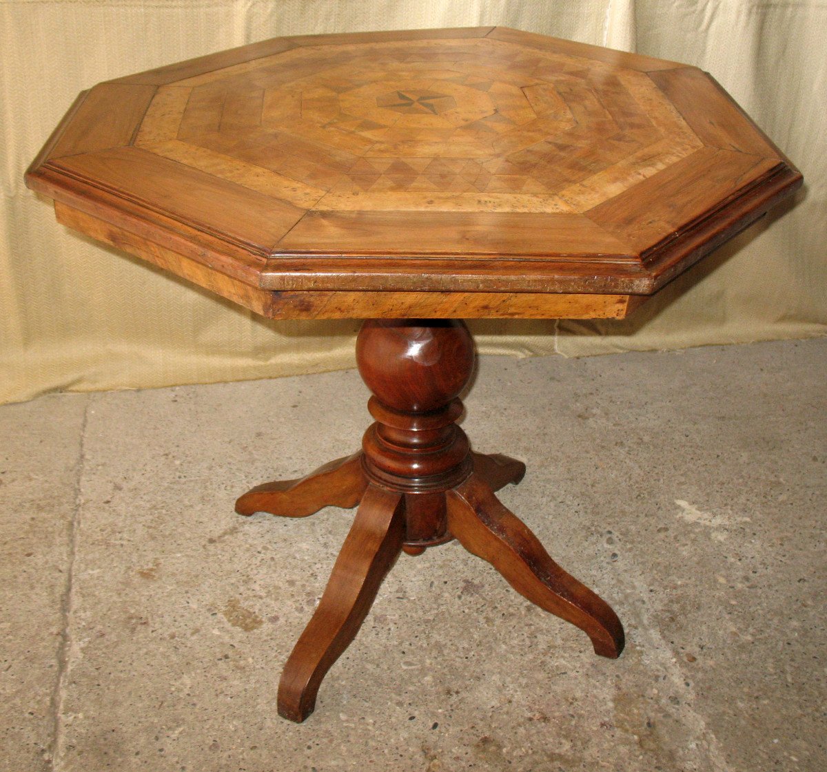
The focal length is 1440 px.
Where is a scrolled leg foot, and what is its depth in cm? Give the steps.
Pixel: (344, 600)
Opposite edges: (286, 717), (395, 494)
Apparent size = sqrt((395 - 286)^2 + (717 - 494)^2) = 248 px
Physical size: about 35.2 cm
Distance from the camera = focal length * physical size / apparent size = 1440 * 35.2 / 248 = 204.4 cm
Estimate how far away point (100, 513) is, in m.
2.346
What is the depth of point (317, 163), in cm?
181.4
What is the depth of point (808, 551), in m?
2.277
